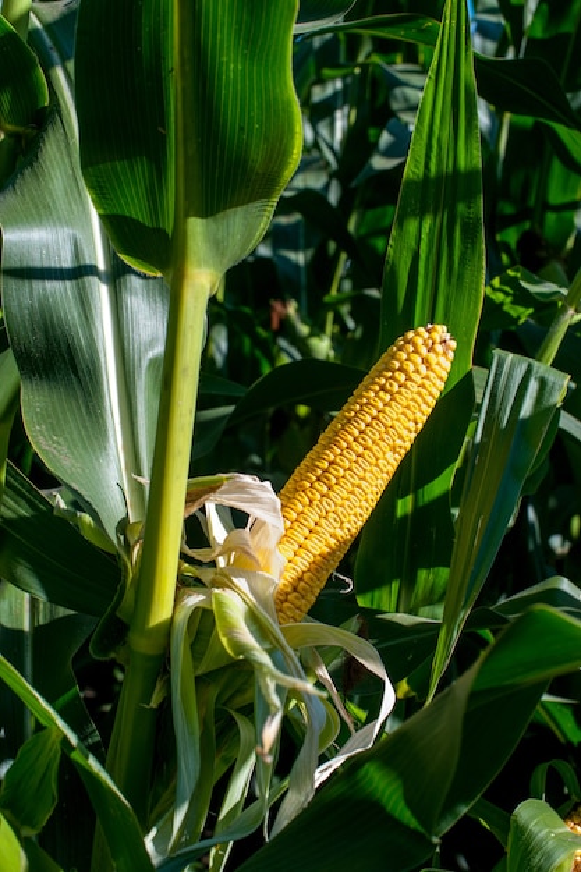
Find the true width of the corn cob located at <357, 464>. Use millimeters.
43 millimeters

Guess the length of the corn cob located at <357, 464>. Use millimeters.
180 millimeters

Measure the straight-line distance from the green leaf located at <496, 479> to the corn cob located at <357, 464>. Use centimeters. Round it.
8 centimeters

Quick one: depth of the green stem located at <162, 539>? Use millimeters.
741 millimeters

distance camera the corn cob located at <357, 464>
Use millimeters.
829 millimeters

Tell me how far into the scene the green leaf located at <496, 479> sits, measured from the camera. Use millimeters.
833 millimeters

